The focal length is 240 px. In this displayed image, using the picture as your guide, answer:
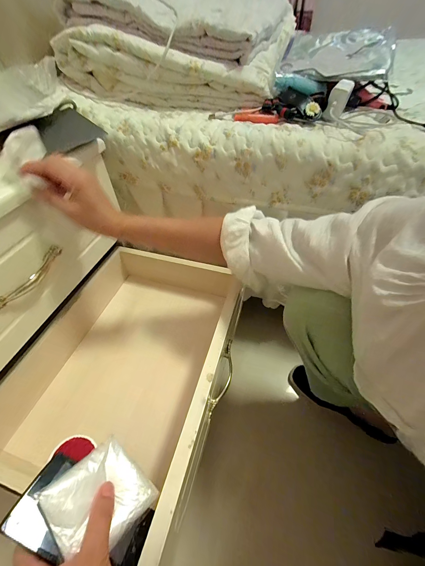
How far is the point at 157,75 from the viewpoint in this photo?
46.9cm

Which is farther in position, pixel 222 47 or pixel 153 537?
pixel 222 47

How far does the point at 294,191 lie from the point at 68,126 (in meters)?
0.439

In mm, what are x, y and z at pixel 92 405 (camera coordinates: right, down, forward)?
(-215, 221, 423)

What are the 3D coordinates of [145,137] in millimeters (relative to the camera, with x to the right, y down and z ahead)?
(-126, -273, 443)

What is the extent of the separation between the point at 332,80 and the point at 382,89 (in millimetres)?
110

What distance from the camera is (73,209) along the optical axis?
313mm

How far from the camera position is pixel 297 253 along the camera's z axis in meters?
0.274

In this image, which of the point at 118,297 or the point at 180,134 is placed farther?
the point at 118,297

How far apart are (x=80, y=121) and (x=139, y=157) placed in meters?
0.119

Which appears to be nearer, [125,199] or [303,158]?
[303,158]

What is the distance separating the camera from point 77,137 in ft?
1.496

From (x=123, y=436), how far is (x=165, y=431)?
0.229ft

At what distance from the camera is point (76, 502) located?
0.229 metres

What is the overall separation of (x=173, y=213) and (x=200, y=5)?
0.481 meters

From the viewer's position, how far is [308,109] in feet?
1.401

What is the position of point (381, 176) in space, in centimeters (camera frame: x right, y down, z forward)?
(27.7, -17.5, 38.6)

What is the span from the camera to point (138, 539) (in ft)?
0.785

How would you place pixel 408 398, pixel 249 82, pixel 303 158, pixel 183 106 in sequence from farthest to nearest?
pixel 183 106 > pixel 249 82 > pixel 303 158 > pixel 408 398

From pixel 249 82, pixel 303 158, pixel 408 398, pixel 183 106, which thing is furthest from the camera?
pixel 183 106

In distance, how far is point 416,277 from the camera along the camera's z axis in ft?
0.562

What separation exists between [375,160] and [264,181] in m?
0.177

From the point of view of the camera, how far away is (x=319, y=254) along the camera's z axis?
0.253m
